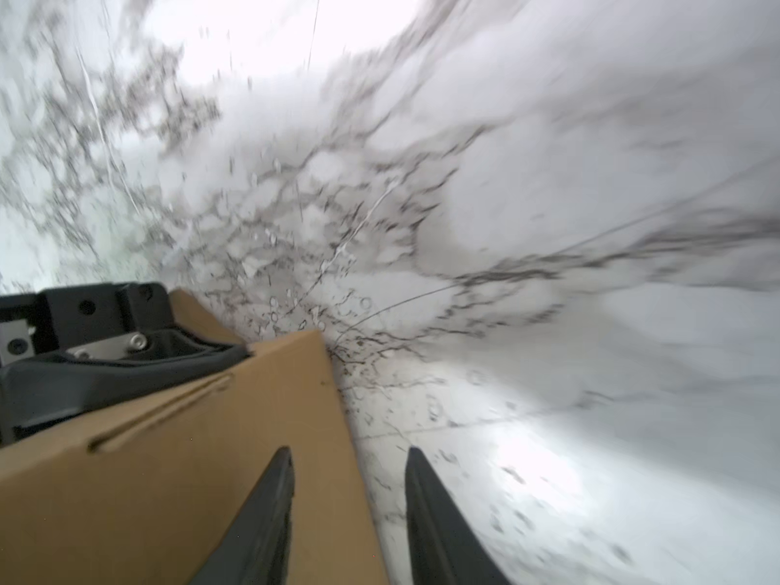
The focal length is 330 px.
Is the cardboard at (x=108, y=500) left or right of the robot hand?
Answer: left
